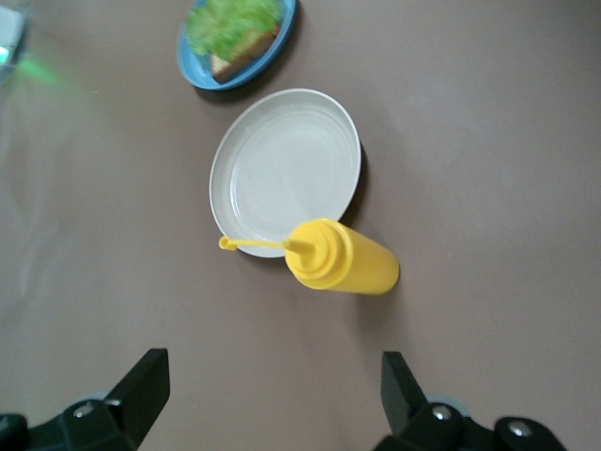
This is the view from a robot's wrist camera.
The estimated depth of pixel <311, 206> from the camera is 40.4 centimetres.
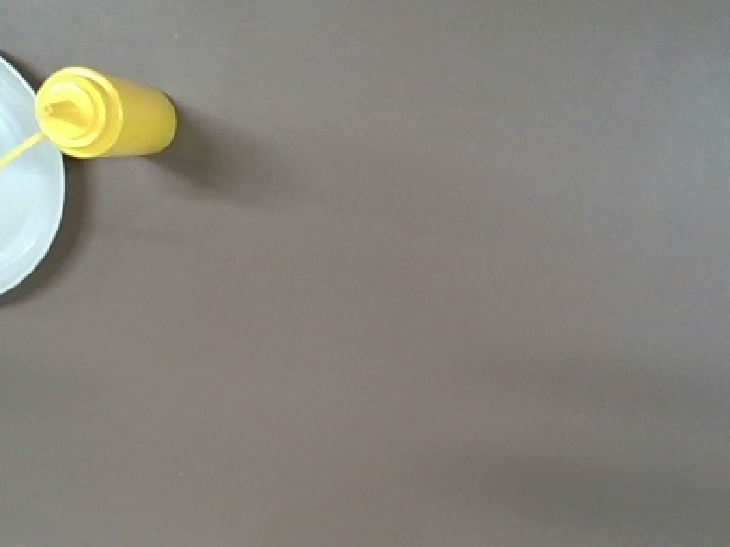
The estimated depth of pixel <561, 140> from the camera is 53.5 centimetres.
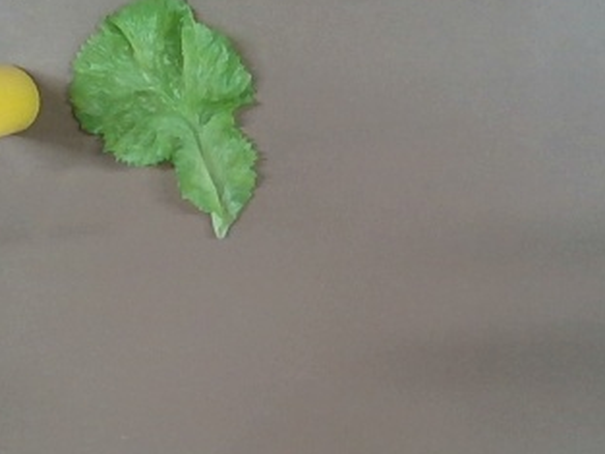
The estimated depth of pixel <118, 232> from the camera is 55.2 centimetres.
